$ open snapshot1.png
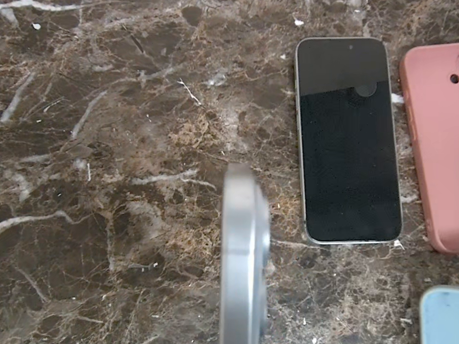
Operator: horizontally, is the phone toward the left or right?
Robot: right
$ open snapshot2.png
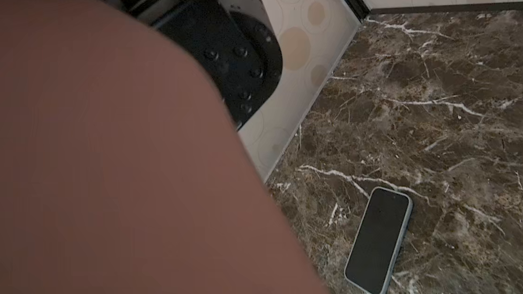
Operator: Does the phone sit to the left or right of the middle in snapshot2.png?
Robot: right
